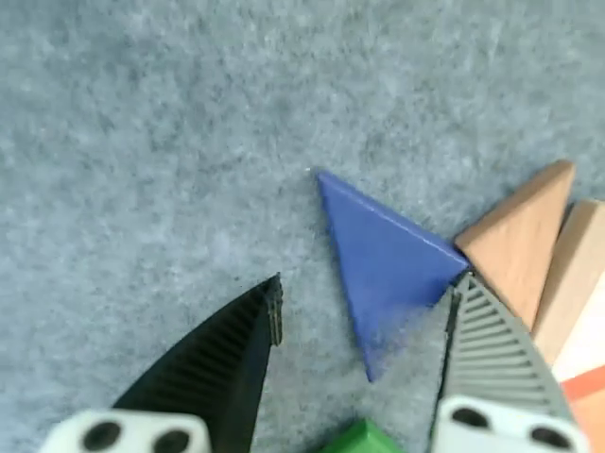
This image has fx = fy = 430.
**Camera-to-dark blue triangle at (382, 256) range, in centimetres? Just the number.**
11.9

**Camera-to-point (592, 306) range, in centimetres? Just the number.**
12.6

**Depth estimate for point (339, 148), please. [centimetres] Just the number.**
11.5

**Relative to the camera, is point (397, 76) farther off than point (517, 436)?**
Yes

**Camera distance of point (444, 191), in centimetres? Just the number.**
11.8

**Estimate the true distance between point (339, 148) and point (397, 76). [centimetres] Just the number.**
2.3

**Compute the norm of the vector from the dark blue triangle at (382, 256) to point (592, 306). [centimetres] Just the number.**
6.5

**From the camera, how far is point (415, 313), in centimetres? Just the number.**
12.7

